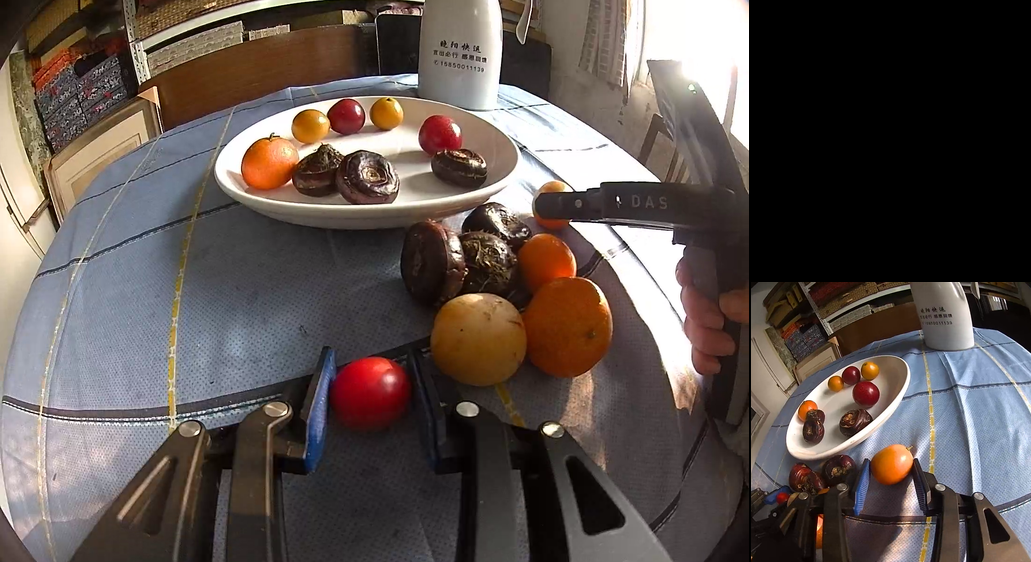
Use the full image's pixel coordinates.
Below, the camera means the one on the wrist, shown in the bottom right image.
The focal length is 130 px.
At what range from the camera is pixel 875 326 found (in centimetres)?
86.7

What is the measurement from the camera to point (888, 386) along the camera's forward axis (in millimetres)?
221

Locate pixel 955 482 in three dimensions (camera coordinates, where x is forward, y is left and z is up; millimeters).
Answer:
(101, -58, -55)

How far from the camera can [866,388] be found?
176mm

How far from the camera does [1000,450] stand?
0.099m

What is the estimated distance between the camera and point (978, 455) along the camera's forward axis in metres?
0.107

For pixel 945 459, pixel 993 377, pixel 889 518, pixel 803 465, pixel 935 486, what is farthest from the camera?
pixel 993 377

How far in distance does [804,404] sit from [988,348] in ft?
1.430

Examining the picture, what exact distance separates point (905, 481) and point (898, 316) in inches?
43.61

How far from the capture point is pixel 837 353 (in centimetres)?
100.0

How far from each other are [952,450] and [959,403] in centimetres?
6.7

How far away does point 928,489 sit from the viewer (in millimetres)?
71

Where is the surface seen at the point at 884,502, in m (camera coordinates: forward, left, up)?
(0.111, 0.006, -0.077)

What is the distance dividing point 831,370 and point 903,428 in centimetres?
44.6

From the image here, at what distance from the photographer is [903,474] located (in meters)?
0.102

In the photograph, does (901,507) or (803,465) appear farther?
(803,465)
